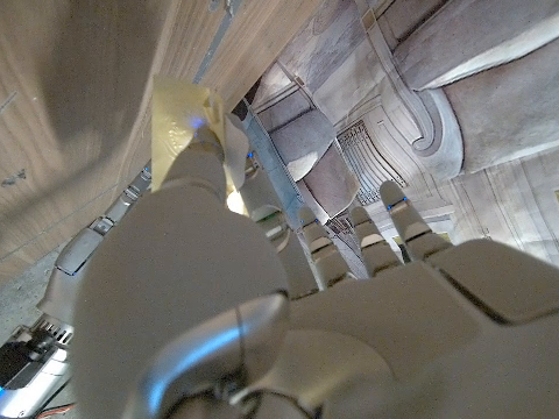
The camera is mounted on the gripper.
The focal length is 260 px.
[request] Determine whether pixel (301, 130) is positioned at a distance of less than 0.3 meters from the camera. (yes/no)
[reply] No
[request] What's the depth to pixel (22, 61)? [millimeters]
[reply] 152 millimeters
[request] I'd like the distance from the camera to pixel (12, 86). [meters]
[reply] 0.162 meters
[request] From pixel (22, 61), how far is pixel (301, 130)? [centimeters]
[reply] 54.4 centimeters
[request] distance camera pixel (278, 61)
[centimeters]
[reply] 56.6 centimeters
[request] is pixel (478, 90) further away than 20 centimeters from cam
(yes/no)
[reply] Yes
